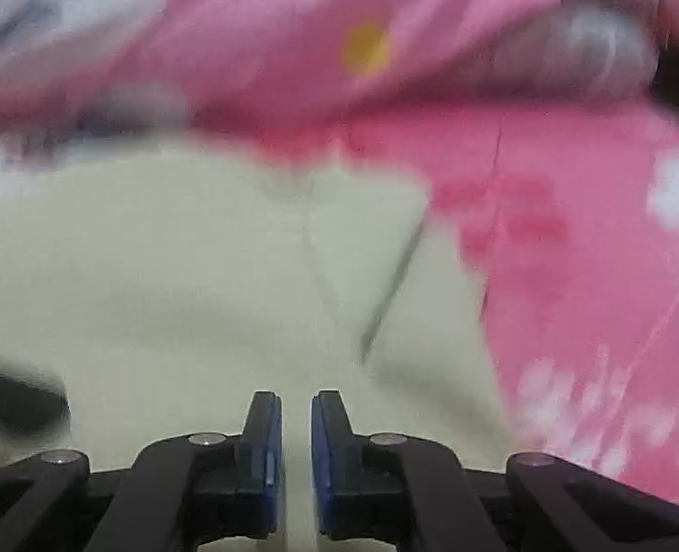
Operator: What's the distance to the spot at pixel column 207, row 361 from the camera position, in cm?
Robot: Looks like 21 centimetres.
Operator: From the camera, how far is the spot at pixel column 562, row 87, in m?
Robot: Estimated at 0.74 metres.
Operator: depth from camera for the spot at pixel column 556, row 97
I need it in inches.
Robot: Depth: 29 inches.
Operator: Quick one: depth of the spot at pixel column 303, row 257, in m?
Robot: I'd estimate 0.27 metres.
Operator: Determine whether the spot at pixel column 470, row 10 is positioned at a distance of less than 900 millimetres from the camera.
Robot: yes
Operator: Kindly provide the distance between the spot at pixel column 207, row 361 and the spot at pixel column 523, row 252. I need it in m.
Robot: Just about 0.25 metres.
